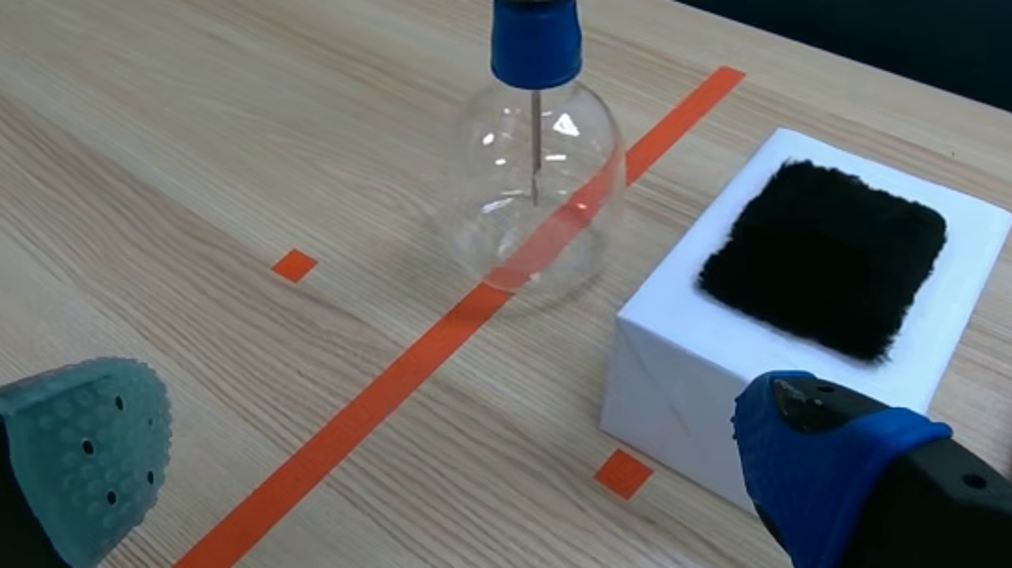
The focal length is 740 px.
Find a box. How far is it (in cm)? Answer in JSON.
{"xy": [687, 350], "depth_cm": 26.4}
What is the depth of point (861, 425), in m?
0.08
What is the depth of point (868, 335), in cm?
26.1
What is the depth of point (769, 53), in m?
0.53
